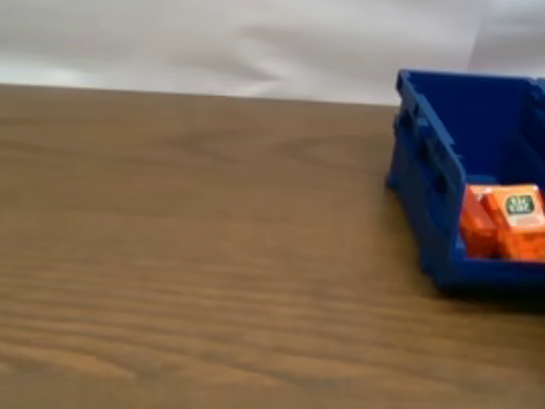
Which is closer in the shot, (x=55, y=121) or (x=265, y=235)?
(x=265, y=235)

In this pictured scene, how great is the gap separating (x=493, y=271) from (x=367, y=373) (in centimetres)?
9.6

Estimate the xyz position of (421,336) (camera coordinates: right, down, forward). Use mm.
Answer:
(80, 72, 366)

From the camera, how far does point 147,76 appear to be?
1.980 ft

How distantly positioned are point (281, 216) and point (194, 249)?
0.236 ft

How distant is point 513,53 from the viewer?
0.606 metres

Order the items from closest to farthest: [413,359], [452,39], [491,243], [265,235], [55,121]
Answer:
[413,359] → [491,243] → [265,235] → [55,121] → [452,39]

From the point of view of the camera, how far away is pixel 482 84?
485 mm

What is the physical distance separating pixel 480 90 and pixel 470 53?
132 mm

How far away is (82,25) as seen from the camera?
0.575m

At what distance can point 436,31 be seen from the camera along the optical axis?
0.590 metres

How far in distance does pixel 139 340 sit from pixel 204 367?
0.125 ft

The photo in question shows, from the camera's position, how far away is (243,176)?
49.6cm

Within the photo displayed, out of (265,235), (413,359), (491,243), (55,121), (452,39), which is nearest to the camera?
(413,359)

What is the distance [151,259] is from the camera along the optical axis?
39.9cm

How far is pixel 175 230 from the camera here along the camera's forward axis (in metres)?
0.427

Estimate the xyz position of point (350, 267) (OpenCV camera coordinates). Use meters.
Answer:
(0.047, 0.039, 0.413)

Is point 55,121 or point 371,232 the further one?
point 55,121

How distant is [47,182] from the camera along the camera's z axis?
461 mm

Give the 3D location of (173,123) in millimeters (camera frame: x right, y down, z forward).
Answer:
(-85, -70, 561)

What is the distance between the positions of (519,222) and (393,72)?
24.6cm

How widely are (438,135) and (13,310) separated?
0.854 feet
